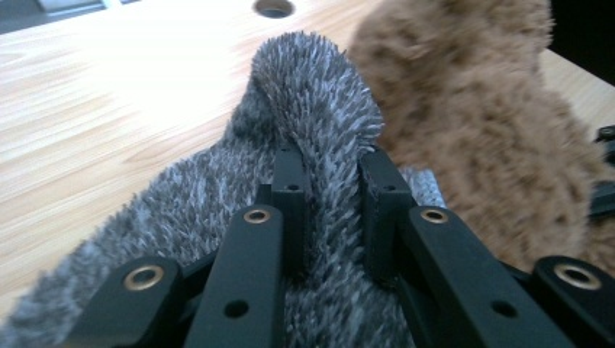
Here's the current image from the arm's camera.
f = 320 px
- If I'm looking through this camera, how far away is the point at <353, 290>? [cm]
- 8.7cm
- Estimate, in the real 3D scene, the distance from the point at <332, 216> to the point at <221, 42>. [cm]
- 30.4cm
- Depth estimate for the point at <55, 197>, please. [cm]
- 22.0cm
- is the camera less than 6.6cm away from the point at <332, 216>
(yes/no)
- no
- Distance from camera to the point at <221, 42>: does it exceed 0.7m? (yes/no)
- no
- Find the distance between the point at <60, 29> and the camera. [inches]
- 12.6in
